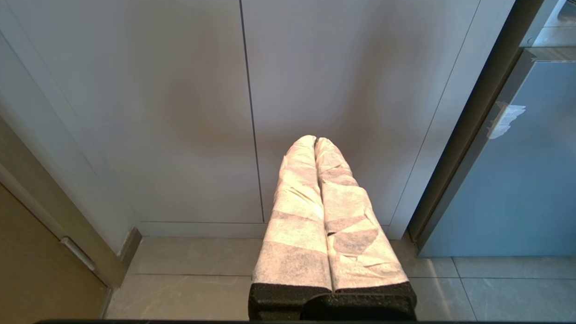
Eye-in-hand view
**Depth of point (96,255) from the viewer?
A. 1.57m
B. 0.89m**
B. 0.89m

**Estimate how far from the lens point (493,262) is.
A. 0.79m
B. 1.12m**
B. 1.12m

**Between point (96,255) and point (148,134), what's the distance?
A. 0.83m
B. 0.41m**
B. 0.41m

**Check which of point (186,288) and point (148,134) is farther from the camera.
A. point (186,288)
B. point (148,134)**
A. point (186,288)

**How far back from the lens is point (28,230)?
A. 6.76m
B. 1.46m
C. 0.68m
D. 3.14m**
C. 0.68m

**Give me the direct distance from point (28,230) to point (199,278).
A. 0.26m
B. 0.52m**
B. 0.52m

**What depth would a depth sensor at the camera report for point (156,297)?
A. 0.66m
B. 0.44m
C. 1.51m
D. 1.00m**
D. 1.00m

